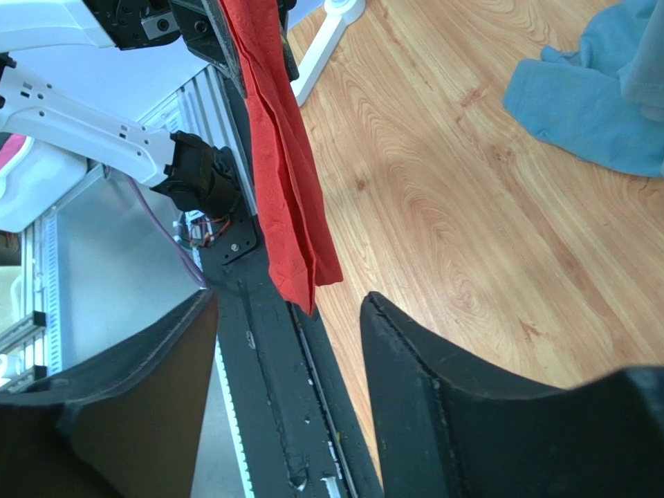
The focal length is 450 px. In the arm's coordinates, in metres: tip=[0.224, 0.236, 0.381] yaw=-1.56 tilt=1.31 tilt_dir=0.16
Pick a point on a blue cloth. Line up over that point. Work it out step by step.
Blue cloth: at (624, 95)
Where the gripper would land: (466, 385)
Gap right in the picture ≈ 0.171 m
Gap up in the picture ≈ 0.211 m
Picture right, in the arm's axes = (cos(yaw), sin(yaw)) = (cos(-1.56), sin(-1.56)) = (0.011, -1.000)
Picture up, in the arm's axes = (-sin(yaw), cos(yaw)) = (1.000, 0.011)
Move = gap right × picture right + gap up × picture up = 0.171 × (0.011, -1.000) + 0.211 × (1.000, 0.011) = (0.213, -0.169) m
New position = tip + move = (0.224, 0.236) + (0.213, -0.169) = (0.437, 0.067) m
Length of the move = √(0.213² + (-0.169)²) = 0.272 m
Lined up before the move (within 0.02 m)? 0.272 ≥ 0.02, so no
